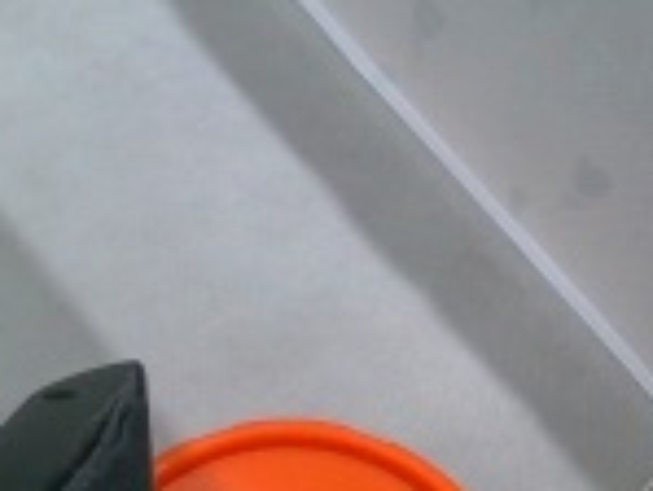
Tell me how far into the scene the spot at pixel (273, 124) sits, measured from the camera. 432 millimeters
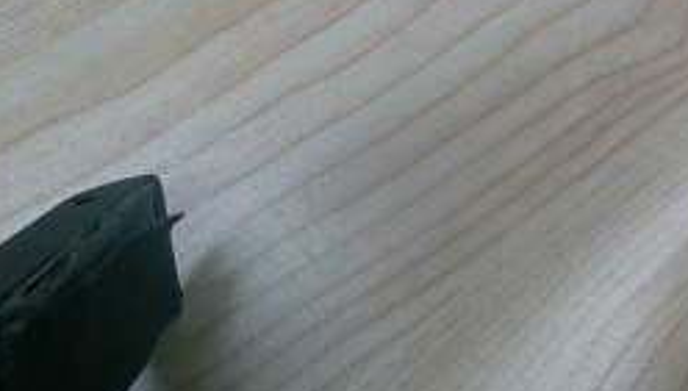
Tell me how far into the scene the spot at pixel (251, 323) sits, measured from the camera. 99 millimeters
